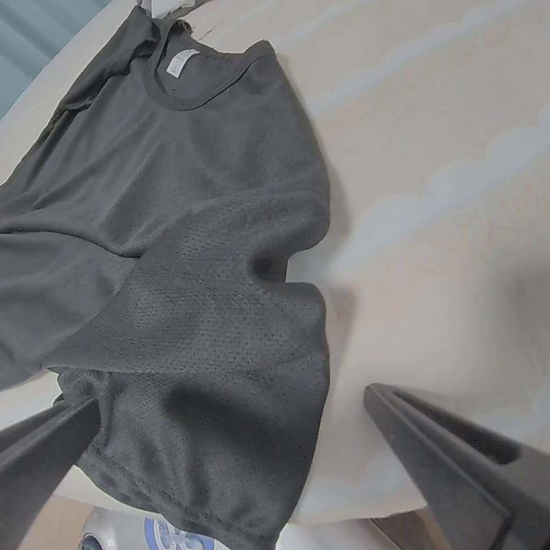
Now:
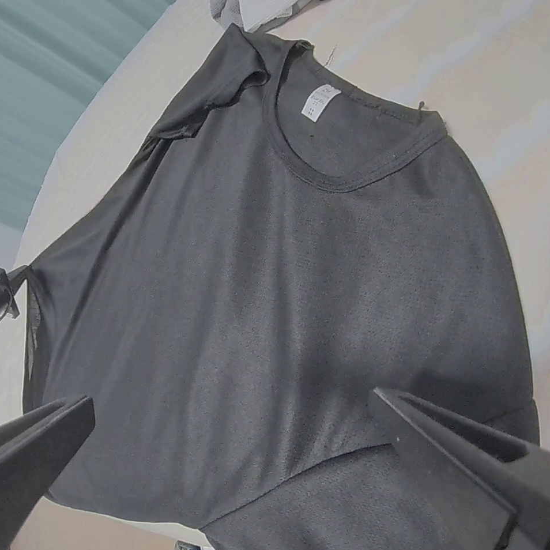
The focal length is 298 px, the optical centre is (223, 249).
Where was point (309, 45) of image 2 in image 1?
[189, 26]
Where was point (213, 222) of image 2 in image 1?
[80, 183]
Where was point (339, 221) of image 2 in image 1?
[157, 176]
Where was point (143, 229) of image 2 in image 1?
[36, 193]
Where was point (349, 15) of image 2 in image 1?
[235, 5]
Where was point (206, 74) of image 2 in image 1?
[112, 54]
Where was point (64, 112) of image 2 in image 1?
[11, 85]
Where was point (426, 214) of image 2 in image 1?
[216, 166]
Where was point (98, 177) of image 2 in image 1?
[20, 148]
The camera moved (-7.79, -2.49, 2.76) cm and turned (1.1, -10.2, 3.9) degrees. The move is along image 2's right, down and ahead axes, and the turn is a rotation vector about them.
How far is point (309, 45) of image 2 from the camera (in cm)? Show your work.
In image 1: (189, 26)
Lens distortion: too large to triangulate
Depth ≈ 23.9 cm
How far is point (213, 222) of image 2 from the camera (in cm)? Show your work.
In image 1: (80, 183)
Lens distortion: too large to triangulate
Depth ≈ 24.2 cm
